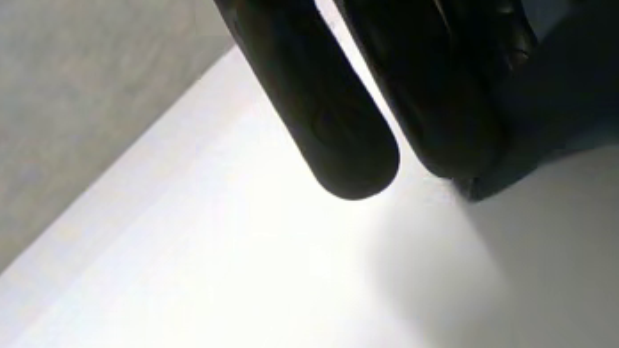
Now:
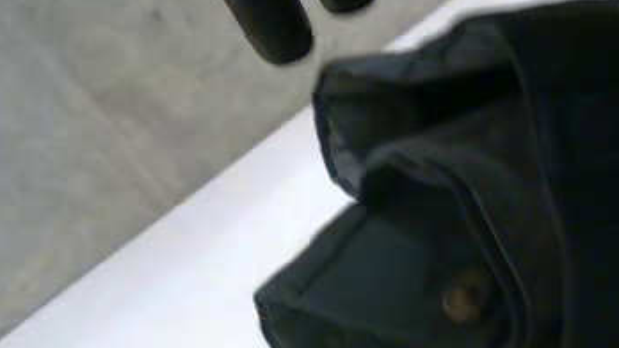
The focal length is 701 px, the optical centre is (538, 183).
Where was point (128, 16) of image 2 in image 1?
out of view
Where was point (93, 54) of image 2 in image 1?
out of view
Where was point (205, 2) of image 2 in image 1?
out of view
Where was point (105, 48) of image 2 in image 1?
out of view
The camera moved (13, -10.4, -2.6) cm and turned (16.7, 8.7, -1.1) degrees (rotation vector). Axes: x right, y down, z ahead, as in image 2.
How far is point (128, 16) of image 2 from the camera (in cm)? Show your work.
In image 1: out of view, so can't triangulate
Depth by eye ~ 63.2 cm
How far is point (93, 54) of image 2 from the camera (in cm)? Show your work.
In image 1: out of view, so can't triangulate
Depth by eye ~ 61.6 cm
